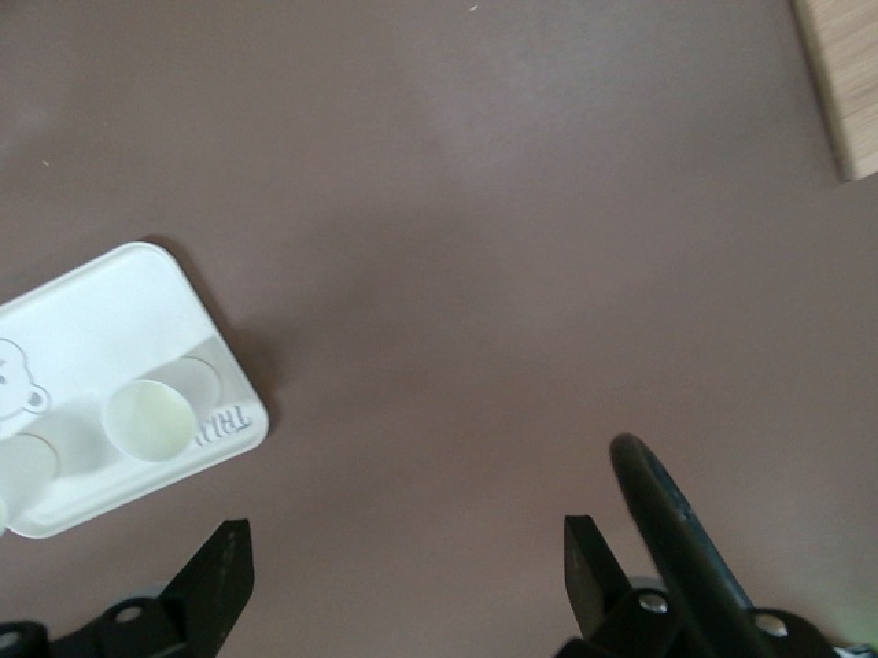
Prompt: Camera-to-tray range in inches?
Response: Around 19.2 inches.

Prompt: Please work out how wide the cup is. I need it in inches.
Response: Around 2.7 inches across.

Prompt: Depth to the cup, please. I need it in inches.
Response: Estimated at 17.3 inches.

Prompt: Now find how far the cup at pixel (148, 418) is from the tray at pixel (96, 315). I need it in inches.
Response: That's roughly 4.9 inches.

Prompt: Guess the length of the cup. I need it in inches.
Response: That's around 4.0 inches.

